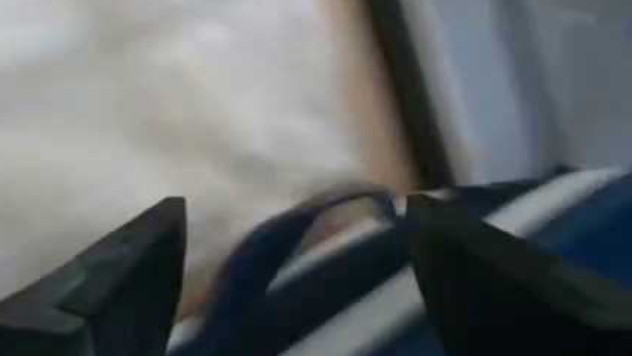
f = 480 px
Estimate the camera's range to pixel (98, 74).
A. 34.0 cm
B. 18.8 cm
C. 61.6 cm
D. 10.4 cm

B. 18.8 cm

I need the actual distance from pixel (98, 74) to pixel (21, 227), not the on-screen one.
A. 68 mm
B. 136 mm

A. 68 mm

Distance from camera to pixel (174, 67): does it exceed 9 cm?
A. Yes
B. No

A. Yes

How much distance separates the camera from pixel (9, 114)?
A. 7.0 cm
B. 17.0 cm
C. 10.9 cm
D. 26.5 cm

B. 17.0 cm

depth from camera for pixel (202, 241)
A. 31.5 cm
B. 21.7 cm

B. 21.7 cm

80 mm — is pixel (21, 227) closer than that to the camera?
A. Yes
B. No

B. No

